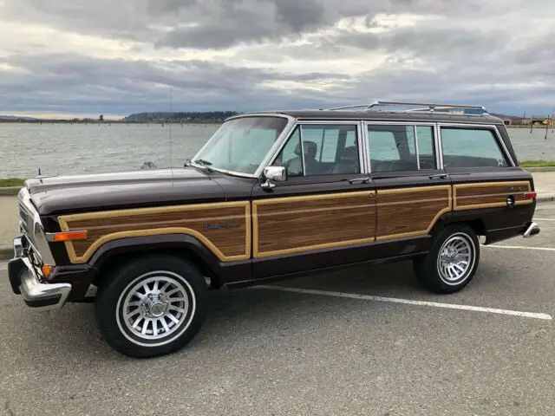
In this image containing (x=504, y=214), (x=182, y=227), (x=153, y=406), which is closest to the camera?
(x=153, y=406)

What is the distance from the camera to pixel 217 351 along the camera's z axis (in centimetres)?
392

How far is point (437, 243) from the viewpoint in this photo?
5.15 meters

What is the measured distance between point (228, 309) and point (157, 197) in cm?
167

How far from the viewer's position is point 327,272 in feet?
14.9

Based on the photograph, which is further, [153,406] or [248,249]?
[248,249]

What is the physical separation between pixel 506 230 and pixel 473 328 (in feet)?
5.91

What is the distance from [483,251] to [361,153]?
364cm

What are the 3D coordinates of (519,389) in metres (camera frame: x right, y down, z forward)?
(1.70, 1.28, 3.33)

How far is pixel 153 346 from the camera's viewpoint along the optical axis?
378 cm

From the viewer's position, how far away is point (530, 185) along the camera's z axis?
5.76 meters

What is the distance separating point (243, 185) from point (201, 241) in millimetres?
596

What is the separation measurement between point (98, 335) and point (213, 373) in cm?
128

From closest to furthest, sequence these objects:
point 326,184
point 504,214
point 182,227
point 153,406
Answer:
point 153,406
point 182,227
point 326,184
point 504,214

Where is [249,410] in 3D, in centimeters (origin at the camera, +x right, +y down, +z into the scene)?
(-18, 131, 308)

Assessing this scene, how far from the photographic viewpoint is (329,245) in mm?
4461

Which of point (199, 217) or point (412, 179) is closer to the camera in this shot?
point (199, 217)

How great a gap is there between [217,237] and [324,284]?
6.99ft

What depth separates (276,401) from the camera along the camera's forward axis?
3.18m

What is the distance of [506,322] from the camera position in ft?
14.8

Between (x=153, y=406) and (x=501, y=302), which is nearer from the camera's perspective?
(x=153, y=406)

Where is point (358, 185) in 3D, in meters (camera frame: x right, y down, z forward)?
(0.78, -0.21, 4.59)

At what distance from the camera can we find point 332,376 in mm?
3502
